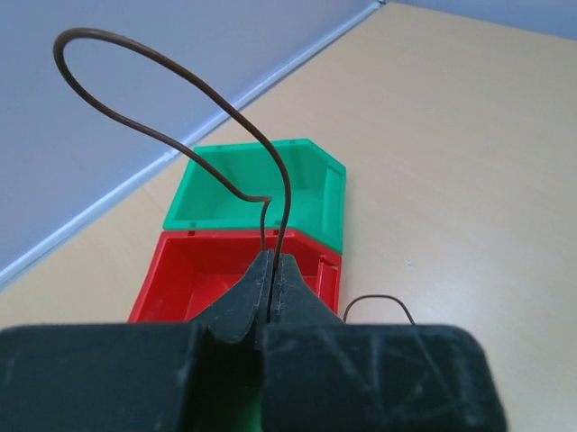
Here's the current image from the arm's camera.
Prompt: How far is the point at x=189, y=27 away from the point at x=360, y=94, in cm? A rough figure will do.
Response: about 27 centimeters

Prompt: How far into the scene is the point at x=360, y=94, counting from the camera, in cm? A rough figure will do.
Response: about 55 centimeters

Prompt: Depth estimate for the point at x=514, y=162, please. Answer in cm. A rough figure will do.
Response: about 42 centimeters

